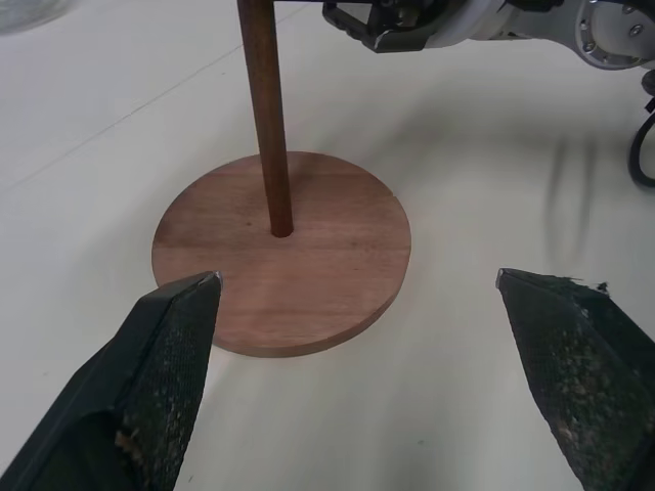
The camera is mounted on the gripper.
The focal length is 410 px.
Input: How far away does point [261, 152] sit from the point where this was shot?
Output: 7.4in
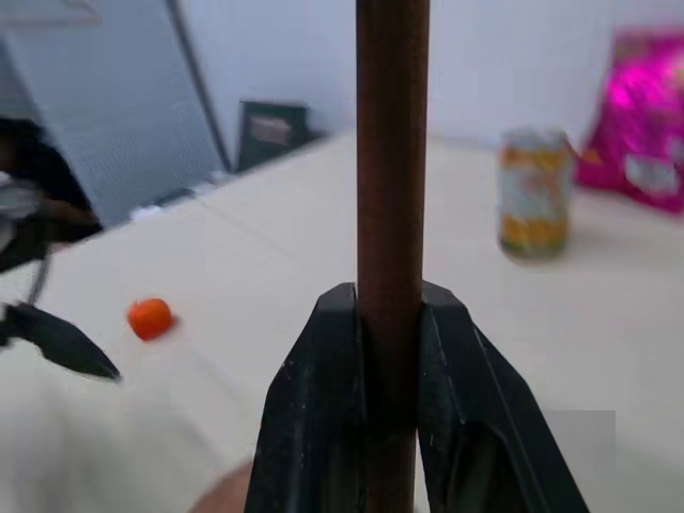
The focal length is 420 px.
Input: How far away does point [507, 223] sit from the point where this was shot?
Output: 16.3in
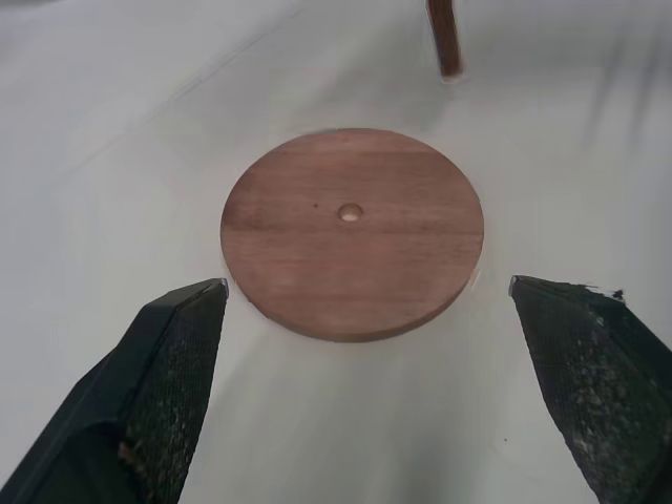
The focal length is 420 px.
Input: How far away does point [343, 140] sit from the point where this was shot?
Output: 10.0in
